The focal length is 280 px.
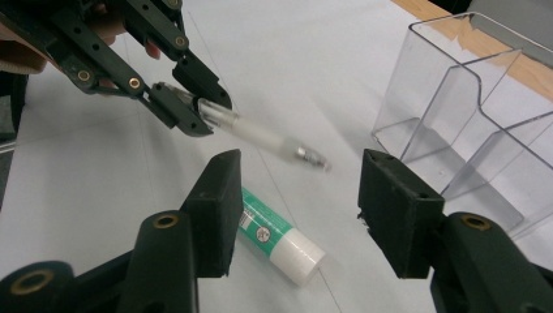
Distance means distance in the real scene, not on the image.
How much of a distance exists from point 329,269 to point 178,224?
0.471ft

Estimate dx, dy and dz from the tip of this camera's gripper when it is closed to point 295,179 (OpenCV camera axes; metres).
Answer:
(0.007, 0.012, 0.118)

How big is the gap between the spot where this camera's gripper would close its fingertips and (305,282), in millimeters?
86

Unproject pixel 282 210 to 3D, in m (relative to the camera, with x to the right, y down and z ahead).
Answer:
(0.005, 0.041, 0.212)

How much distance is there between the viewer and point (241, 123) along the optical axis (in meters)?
0.153

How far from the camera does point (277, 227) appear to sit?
0.576 feet

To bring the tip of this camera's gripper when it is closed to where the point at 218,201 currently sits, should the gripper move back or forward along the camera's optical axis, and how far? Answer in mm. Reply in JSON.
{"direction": "back", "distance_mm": 41}

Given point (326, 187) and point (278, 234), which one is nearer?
point (278, 234)

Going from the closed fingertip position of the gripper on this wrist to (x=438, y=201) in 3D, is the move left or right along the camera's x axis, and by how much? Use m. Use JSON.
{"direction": "right", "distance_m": 0.032}

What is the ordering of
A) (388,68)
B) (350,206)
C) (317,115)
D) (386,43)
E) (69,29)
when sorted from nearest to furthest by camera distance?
(69,29) < (350,206) < (317,115) < (388,68) < (386,43)

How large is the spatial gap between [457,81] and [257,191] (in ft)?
0.495

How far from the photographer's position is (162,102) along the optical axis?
0.490ft

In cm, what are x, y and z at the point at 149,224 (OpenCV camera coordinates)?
(-3.0, 1.6, 6.6)

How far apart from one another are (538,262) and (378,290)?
0.361ft

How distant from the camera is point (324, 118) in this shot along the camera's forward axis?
0.276 metres

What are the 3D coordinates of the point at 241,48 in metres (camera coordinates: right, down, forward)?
(-0.042, -0.134, 0.354)

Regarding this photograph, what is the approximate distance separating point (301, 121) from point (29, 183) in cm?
23.6

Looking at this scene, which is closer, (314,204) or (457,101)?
(457,101)

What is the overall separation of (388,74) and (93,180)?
1.014 ft

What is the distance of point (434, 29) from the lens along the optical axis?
0.193 meters

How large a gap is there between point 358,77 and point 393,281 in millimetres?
216

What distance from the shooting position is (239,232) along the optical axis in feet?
0.657

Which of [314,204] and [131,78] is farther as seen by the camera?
[314,204]

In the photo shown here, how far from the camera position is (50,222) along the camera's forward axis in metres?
0.206

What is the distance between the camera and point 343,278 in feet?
0.593

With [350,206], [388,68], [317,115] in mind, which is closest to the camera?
[350,206]

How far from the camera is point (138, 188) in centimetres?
22.6
